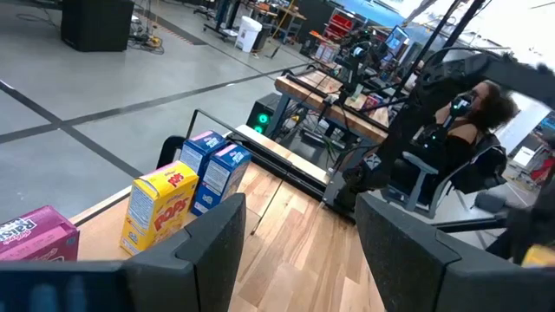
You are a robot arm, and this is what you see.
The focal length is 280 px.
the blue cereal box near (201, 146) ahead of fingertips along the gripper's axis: 32.1 cm
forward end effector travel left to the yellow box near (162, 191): 19.8 cm
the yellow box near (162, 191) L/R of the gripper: left
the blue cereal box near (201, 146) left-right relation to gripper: left
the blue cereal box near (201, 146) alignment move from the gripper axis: left: 13.2 cm, down: 7.6 cm
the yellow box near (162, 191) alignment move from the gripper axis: left: 14.8 cm, down: 9.3 cm
